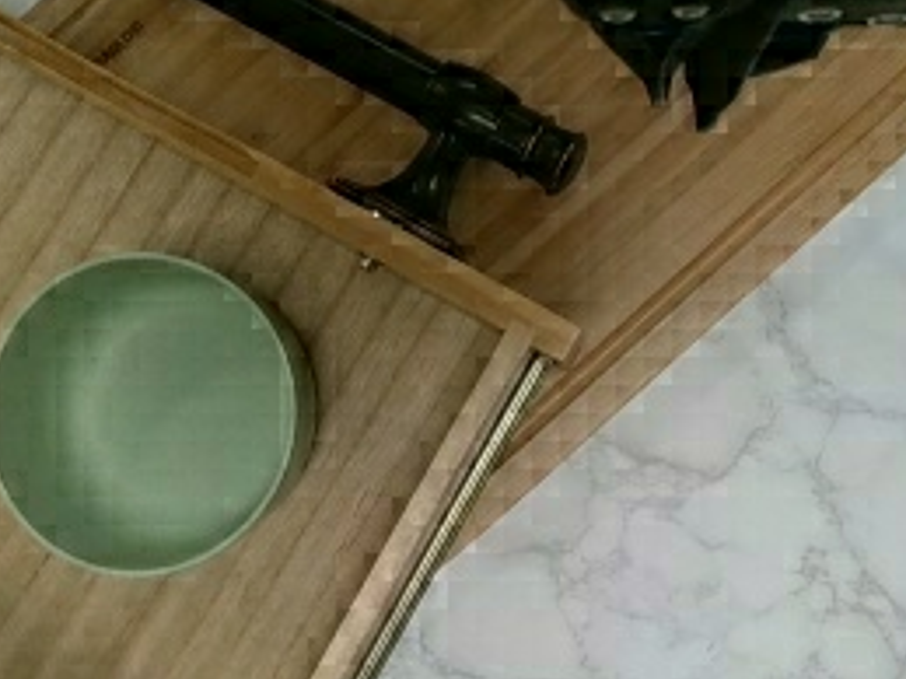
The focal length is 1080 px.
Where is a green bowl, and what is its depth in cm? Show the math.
Position in the image: (145, 411)
Endpoints: (29, 526), (254, 301)
Span in pixels = √((254 − 29)² + (526 − 301)²) = 318 px
Actual span ≈ 11.5 cm
Depth = focal length × actual span ÷ span in pixels = 1080 × 11.5 ÷ 318 = 39.1 cm
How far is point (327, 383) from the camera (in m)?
0.43
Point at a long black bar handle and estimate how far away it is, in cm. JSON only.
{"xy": [299, 15], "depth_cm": 38.1}
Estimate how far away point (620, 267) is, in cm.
43.7
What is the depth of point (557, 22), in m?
0.45
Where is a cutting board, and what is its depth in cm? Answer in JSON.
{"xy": [631, 197], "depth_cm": 44.0}
